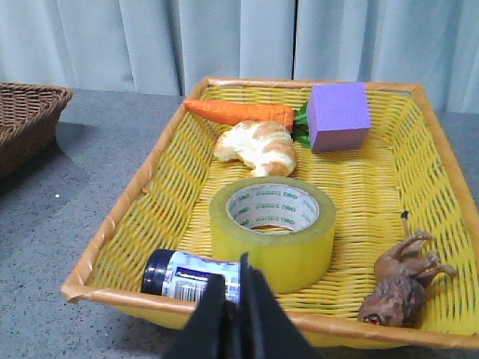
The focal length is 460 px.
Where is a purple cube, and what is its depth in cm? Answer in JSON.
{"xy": [339, 114], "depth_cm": 51.7}
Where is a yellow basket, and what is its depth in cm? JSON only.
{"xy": [468, 249], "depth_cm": 34.3}
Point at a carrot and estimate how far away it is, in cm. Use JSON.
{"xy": [238, 111], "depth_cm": 55.3}
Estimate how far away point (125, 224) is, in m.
0.39
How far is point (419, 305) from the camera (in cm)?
32.4
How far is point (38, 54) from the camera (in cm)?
83.8
